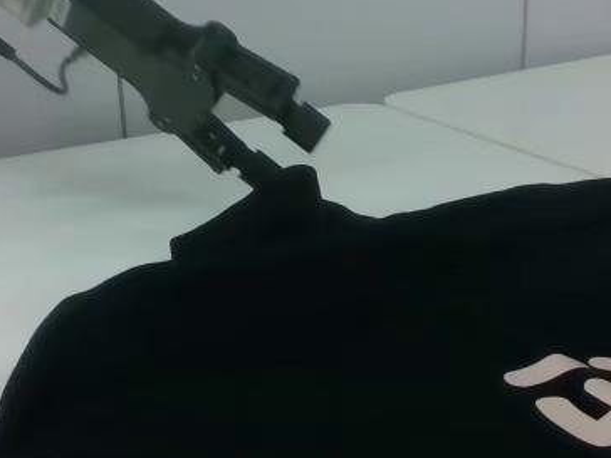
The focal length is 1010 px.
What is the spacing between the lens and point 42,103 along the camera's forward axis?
823 millimetres

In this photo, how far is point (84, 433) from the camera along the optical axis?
0.370 m

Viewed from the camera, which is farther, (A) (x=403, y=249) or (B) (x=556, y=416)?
(A) (x=403, y=249)

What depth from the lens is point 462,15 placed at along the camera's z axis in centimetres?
96.7

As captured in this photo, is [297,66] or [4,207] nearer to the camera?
[4,207]

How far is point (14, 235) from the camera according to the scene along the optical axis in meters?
0.598

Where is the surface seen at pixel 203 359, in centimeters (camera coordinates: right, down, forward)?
(-4.3, 5.5, 42.5)

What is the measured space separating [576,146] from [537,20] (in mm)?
313

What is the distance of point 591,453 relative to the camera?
0.358 meters

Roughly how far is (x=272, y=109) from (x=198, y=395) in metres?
0.188

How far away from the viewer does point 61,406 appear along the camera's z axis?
0.387 meters

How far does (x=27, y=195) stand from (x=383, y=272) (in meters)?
0.285

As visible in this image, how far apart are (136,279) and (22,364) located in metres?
0.083

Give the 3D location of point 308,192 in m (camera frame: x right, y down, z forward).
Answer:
(0.001, -0.020, 0.558)

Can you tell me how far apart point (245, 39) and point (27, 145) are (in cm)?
21.1

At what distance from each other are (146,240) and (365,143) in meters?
0.234

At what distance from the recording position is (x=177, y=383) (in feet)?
1.337

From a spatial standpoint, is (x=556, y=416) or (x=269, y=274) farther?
(x=269, y=274)

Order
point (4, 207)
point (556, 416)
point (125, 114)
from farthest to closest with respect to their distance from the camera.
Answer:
point (125, 114)
point (4, 207)
point (556, 416)

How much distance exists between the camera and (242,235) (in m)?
0.541

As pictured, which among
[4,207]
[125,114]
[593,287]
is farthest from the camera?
[125,114]

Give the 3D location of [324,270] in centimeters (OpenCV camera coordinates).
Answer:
(1.0, 2.1, 50.3)

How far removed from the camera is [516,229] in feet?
1.815
